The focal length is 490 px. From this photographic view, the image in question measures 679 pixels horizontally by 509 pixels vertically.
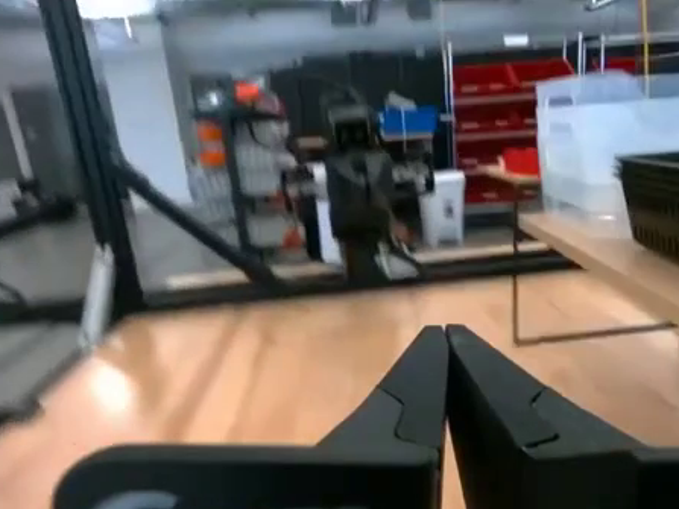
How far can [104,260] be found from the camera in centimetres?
72.1

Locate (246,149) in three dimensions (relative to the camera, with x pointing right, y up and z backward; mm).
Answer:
(-484, 558, -2690)

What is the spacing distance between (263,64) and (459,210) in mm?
2328

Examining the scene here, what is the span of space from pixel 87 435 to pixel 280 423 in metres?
0.174

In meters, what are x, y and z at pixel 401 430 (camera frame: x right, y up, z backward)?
(0.008, -0.022, -0.060)

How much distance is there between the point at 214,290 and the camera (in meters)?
0.776

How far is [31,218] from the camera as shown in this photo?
83.0cm

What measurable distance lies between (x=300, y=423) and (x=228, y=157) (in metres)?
2.356

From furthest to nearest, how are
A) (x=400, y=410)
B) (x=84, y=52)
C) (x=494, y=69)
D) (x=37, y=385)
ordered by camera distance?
(x=494, y=69), (x=84, y=52), (x=37, y=385), (x=400, y=410)

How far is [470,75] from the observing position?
13.306 ft

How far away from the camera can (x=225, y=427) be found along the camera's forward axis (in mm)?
444

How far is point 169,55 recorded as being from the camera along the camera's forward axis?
473.3cm

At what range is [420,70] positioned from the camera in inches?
175.56

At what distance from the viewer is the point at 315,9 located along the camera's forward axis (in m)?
4.530

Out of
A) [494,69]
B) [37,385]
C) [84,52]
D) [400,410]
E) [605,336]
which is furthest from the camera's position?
[494,69]

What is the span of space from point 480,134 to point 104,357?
3.948 meters

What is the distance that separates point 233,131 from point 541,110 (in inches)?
94.21

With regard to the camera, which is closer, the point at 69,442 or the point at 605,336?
the point at 69,442

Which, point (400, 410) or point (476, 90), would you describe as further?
point (476, 90)

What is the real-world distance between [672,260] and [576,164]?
0.378 ft

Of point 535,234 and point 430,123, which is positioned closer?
point 535,234

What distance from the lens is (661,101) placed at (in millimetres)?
331

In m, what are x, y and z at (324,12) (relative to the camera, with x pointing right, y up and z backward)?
(-0.126, 2.205, -4.525)
